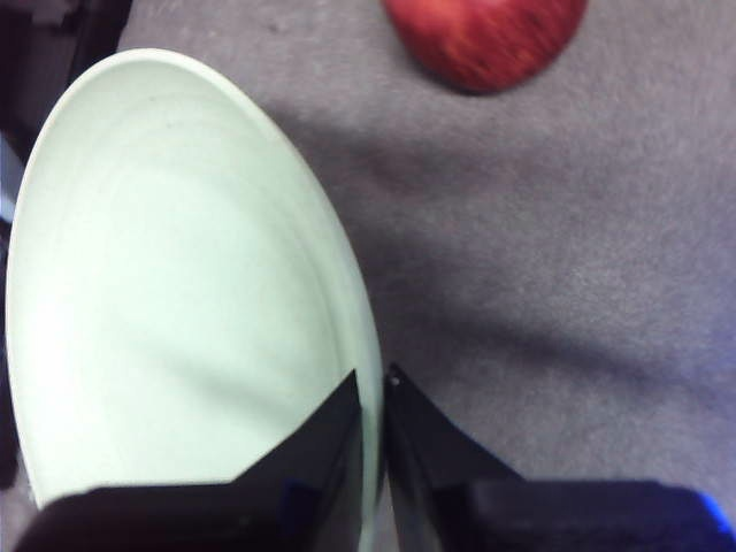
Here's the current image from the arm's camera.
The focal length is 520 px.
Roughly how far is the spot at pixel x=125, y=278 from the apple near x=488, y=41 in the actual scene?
~15.4 cm
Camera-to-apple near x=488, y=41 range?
~17.0 cm
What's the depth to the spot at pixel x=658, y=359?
~18.3 cm
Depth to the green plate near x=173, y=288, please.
~18.4 cm
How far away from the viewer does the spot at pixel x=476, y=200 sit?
~21.6 cm
